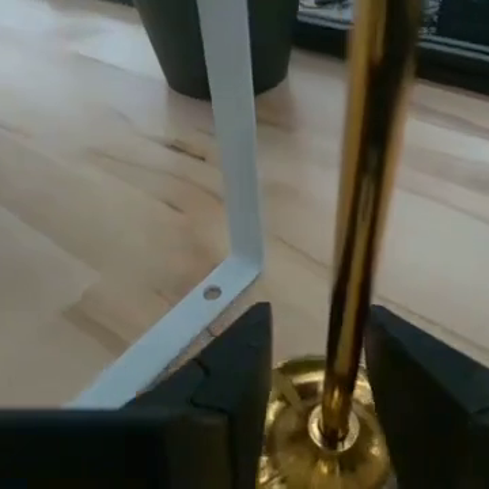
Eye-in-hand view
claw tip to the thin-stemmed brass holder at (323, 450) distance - 3.5 cm
